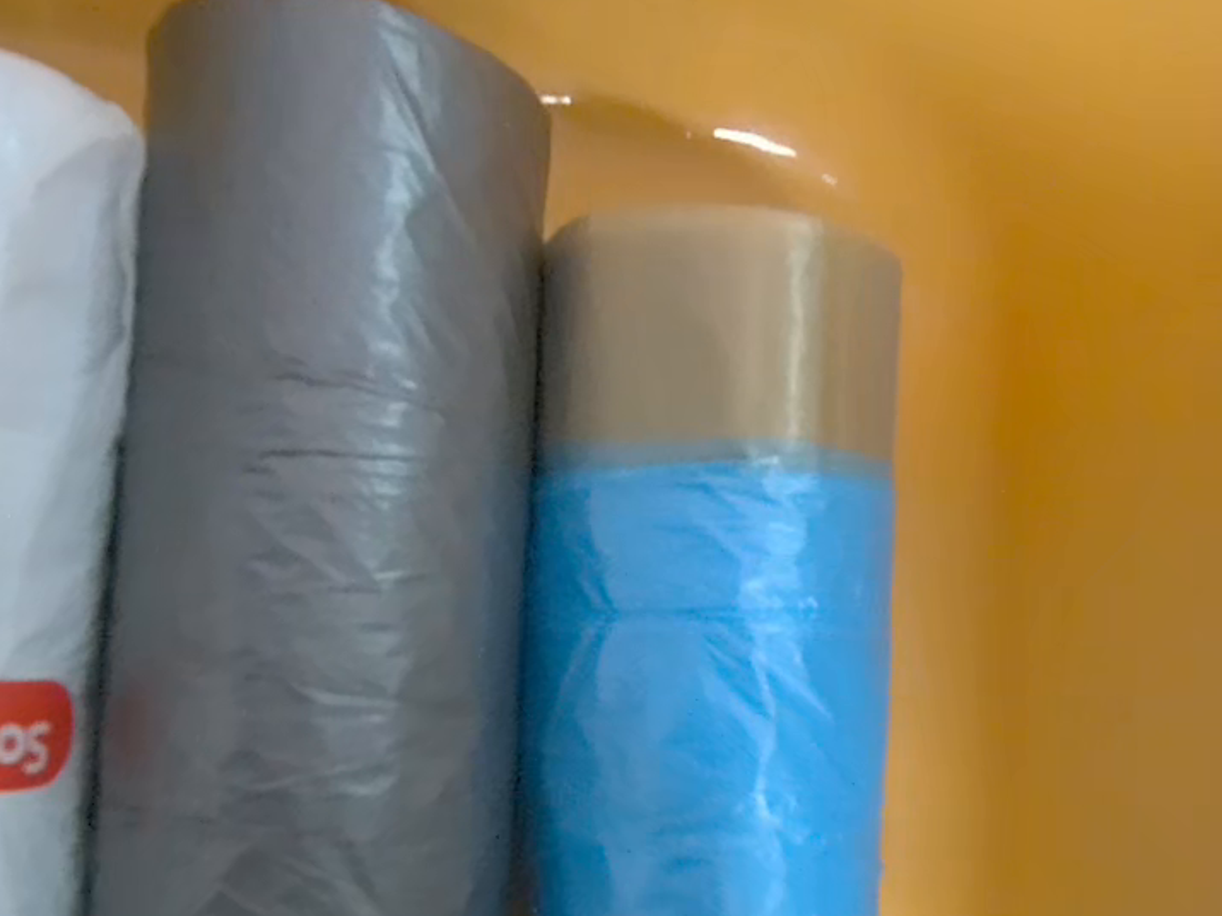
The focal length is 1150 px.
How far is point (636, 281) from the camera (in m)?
0.130
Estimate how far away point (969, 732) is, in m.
0.177
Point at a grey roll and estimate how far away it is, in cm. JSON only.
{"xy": [305, 786], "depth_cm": 11.6}
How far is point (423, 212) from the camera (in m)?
0.121
